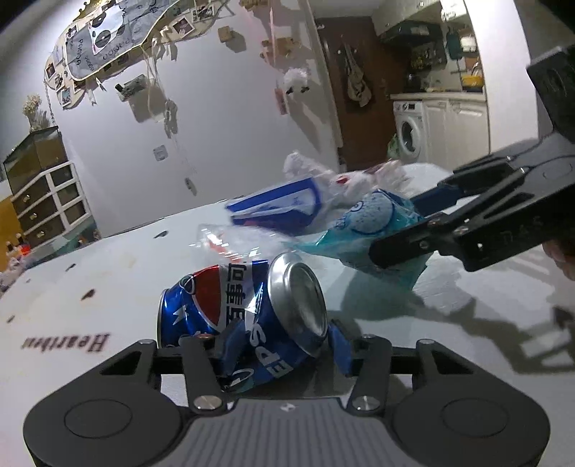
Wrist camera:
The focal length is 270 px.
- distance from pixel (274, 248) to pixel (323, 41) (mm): 3124
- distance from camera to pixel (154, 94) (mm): 784
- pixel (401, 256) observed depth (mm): 147
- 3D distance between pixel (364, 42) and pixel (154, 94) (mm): 2692
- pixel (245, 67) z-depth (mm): 760
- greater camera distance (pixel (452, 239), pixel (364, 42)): pixel (364, 42)
